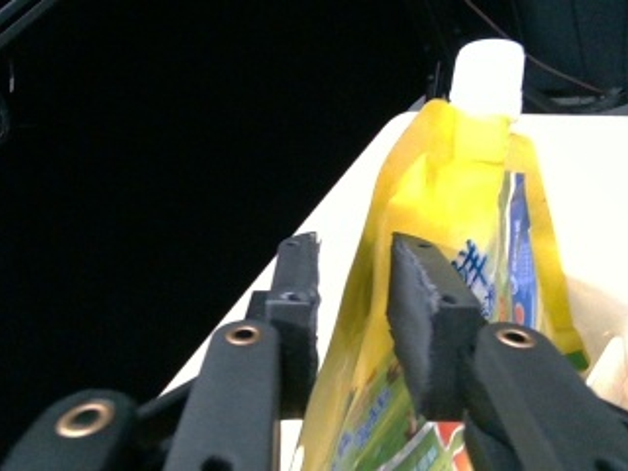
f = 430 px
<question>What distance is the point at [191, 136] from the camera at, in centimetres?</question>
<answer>approx. 94.2 cm</answer>
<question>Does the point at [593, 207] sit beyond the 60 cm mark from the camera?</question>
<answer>nope</answer>
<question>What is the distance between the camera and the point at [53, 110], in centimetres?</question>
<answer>approx. 78.3 cm</answer>
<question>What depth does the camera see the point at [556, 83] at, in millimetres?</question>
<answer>approx. 1267 mm</answer>
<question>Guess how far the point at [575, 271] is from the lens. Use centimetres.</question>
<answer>approx. 28.2 cm</answer>
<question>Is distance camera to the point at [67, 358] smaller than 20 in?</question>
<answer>nope</answer>
